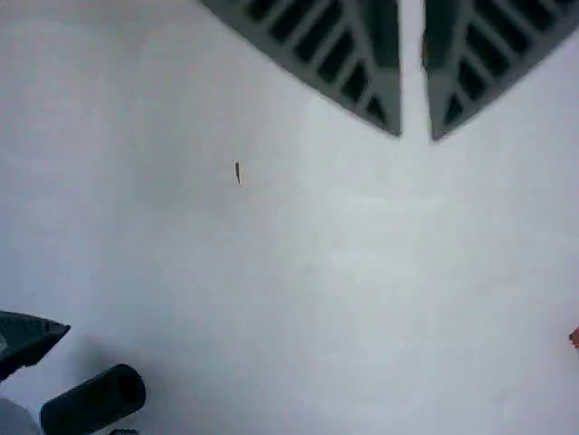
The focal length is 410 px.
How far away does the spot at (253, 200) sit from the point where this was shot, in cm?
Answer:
28.5 cm from the camera.
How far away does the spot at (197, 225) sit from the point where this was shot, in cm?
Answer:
27.7 cm from the camera.
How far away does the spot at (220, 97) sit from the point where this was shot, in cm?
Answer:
27.7 cm from the camera.
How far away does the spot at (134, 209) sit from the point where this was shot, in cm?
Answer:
26.8 cm from the camera.
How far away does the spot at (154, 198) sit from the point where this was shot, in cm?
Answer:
27.0 cm from the camera.
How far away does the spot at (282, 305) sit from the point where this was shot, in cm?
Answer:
29.2 cm from the camera.
